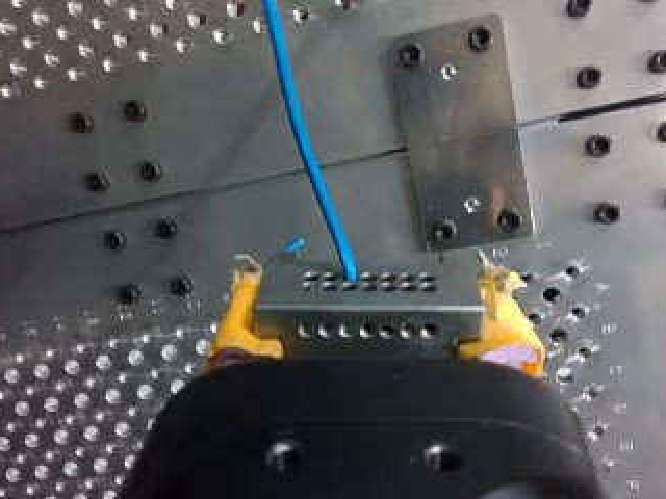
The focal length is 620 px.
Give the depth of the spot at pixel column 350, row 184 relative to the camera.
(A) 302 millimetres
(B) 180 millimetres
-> (A)
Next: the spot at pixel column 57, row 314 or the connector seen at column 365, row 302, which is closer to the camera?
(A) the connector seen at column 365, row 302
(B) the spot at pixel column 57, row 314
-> (A)
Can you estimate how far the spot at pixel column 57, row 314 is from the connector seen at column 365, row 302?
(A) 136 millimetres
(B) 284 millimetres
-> (B)
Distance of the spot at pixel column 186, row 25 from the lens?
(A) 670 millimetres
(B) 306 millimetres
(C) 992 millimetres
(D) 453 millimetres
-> (B)
